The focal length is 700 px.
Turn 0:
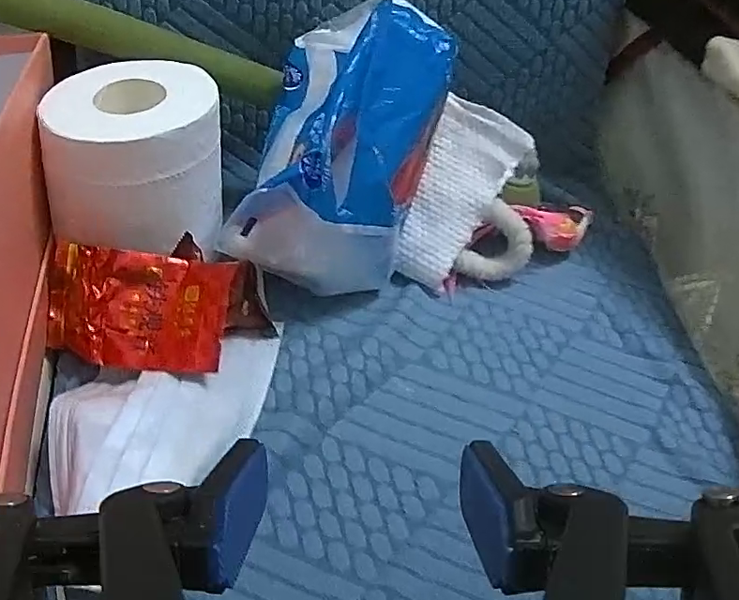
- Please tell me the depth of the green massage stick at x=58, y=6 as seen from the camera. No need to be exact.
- approx. 0.34 m
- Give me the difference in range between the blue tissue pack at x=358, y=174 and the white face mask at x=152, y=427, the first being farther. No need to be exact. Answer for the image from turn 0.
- approx. 0.06 m
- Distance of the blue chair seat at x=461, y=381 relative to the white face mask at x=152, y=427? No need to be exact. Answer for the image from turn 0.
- approx. 0.16 m
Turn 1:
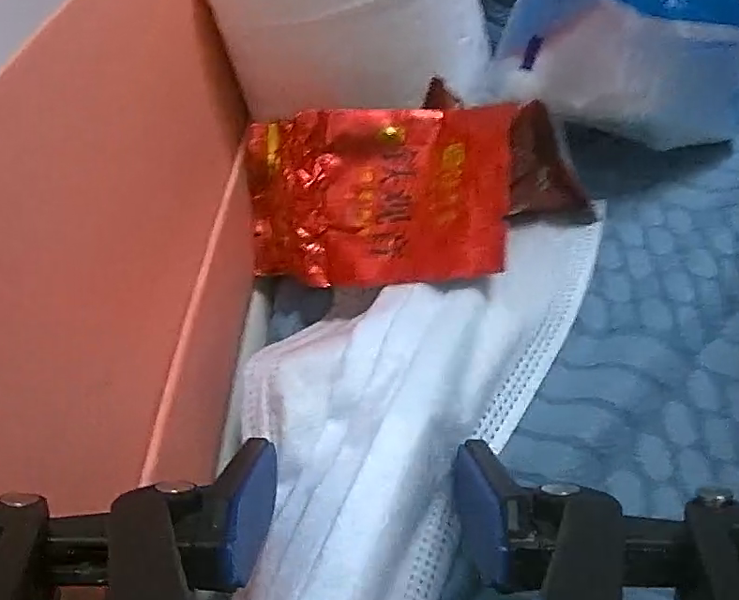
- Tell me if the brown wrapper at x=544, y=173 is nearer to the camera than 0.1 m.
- no
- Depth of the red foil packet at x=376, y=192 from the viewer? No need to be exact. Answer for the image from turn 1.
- approx. 0.21 m
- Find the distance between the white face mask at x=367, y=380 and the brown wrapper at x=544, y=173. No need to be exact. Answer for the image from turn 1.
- approx. 0.09 m
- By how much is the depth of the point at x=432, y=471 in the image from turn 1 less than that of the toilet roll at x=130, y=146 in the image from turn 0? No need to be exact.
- 0.14 m
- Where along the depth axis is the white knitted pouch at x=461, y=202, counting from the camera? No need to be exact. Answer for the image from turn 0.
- approx. 0.39 m
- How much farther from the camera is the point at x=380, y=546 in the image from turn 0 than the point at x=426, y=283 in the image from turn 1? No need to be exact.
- 0.08 m
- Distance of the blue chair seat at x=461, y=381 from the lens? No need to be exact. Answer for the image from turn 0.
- approx. 0.35 m
